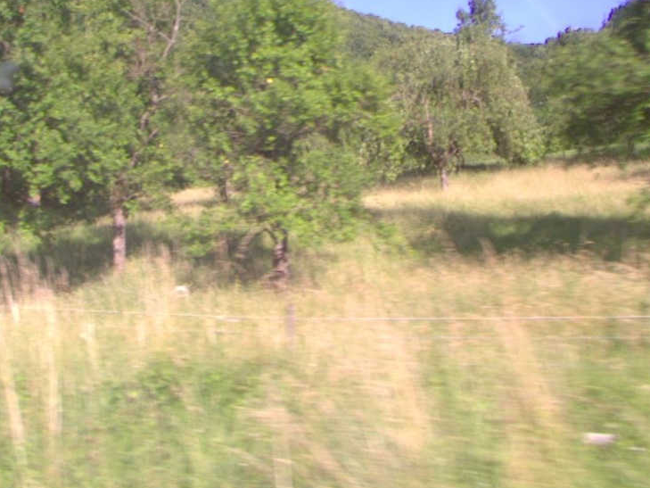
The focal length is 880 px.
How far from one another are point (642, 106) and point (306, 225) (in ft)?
17.8

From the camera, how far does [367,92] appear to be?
52.9ft

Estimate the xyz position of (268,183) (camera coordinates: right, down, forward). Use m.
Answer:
(-1.01, -1.01, 15.21)

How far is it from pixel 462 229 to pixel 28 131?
1176 centimetres

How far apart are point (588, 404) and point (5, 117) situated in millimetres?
9972

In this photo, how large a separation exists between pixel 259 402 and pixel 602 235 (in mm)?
14694

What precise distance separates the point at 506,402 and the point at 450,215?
17.8 meters

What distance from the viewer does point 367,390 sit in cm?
555

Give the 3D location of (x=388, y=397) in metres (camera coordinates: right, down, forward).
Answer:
(0.41, 1.00, 6.06)

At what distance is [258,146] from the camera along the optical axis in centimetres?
1575

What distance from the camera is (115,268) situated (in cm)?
1939

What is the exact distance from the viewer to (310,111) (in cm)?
1436

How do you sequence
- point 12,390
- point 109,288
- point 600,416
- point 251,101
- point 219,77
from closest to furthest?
point 600,416, point 12,390, point 251,101, point 219,77, point 109,288

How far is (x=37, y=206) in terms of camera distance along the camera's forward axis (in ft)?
53.3

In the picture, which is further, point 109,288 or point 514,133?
point 514,133

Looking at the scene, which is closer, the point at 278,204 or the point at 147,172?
the point at 278,204

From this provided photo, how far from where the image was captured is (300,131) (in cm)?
1495

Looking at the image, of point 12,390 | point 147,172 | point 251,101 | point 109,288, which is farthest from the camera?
point 147,172

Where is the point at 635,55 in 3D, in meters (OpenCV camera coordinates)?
(3.90, -2.30, 11.84)

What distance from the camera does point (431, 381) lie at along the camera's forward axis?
7.01 meters

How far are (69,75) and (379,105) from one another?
5646mm

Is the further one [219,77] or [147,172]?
[147,172]

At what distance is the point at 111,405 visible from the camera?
7.21 meters
